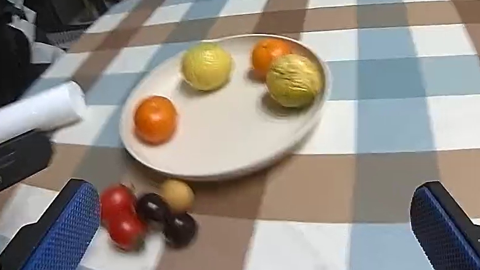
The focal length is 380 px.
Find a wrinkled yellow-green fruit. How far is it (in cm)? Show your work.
Location: (294, 81)
Edges: (271, 65), (316, 96)
Size in the image = √((316 - 271)² + (96 - 65)²) = 55 px
Real size ≈ 4.7 cm
Depth = focal length · real size / size in the image = 380 · 4.7 / 55 = 32.5 cm
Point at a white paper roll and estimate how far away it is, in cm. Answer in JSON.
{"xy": [58, 106], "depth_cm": 38.8}
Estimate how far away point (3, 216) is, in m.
0.305
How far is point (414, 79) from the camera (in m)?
0.344
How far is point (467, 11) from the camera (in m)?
0.418
